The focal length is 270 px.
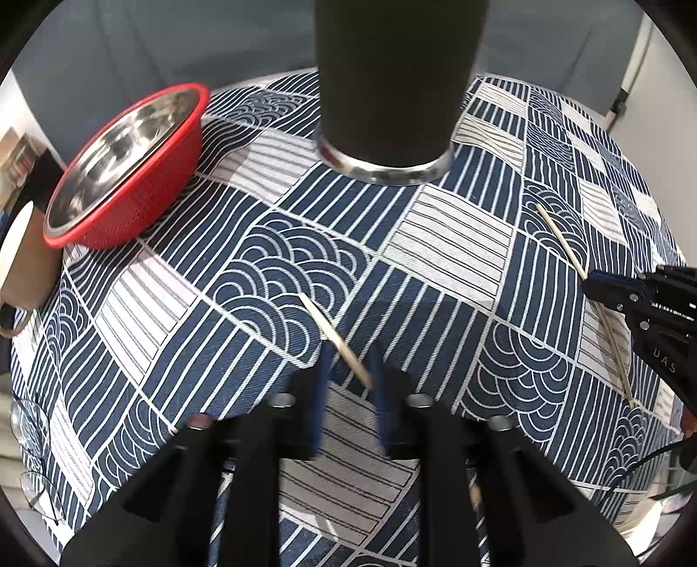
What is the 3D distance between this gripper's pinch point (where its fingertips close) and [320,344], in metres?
0.01

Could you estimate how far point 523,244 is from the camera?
15.9 centimetres

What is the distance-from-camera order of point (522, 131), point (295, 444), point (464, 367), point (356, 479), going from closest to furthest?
point (295, 444)
point (356, 479)
point (464, 367)
point (522, 131)

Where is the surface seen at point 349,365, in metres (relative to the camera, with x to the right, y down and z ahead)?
(0.001, 0.040, 0.128)

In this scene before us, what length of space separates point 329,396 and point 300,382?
3.7cm

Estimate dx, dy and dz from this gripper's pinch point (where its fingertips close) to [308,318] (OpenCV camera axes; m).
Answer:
(-0.020, -0.017, 0.007)

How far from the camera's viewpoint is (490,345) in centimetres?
13.1

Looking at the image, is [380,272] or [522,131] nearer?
[380,272]

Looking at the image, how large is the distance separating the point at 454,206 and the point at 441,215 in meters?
0.01

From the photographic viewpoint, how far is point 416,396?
83mm

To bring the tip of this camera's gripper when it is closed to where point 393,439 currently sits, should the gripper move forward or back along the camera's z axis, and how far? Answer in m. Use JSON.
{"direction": "back", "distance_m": 0.062}

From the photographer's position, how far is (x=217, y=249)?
155 millimetres

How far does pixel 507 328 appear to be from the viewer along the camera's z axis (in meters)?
0.13

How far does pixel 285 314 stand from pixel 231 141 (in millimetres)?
175

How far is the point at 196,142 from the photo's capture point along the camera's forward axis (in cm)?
15.3

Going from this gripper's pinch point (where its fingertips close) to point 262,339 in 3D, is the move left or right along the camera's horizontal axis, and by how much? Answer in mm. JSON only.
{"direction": "left", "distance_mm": 44}

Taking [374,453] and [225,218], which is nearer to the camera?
[374,453]

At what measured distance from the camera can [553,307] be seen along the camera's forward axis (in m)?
0.14

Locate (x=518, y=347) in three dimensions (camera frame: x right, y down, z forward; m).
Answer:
(0.099, 0.037, 0.130)

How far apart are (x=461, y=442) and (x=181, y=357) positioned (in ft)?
0.47

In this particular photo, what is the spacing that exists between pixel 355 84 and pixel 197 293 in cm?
15.3

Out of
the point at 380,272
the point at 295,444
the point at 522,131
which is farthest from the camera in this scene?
the point at 522,131

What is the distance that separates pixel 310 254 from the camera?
0.15 metres

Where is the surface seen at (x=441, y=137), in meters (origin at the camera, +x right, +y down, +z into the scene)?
(0.065, -0.101, 0.157)

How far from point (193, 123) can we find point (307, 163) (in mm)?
91

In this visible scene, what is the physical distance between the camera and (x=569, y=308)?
13.9cm

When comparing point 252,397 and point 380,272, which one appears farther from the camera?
point 380,272
